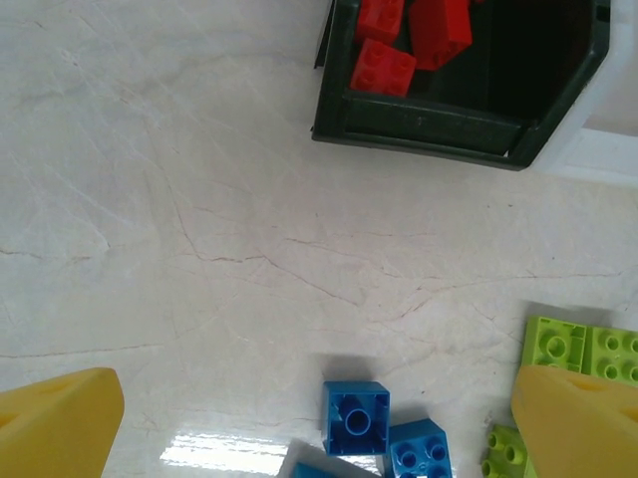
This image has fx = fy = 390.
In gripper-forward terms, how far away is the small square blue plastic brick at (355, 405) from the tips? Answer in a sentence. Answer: To be level with the small square blue plastic brick at (355, 405), the gripper must still advance 2.9 inches.
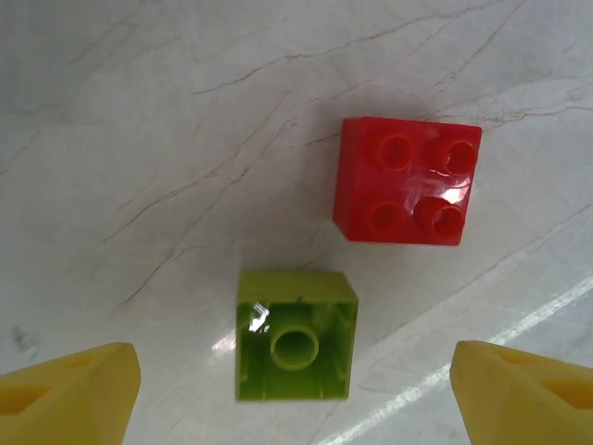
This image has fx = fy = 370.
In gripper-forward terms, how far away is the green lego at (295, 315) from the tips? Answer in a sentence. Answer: To be level with the green lego at (295, 315), the gripper must still advance 0.4 inches.
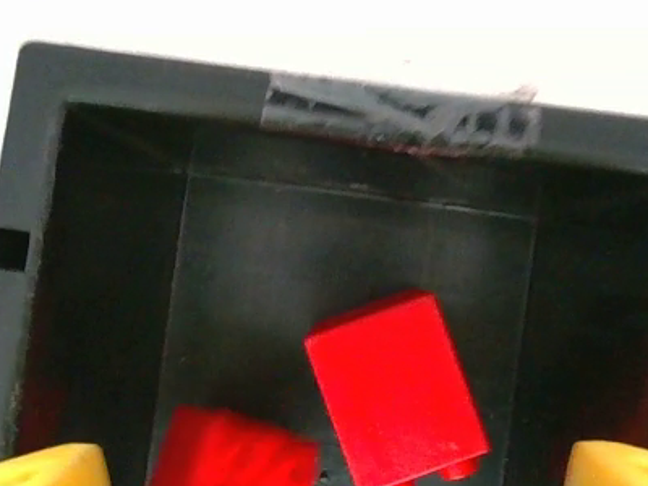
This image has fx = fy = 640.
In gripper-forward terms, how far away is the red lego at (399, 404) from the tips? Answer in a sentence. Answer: To be level with the red lego at (399, 404), the gripper must still advance 1.7 inches.
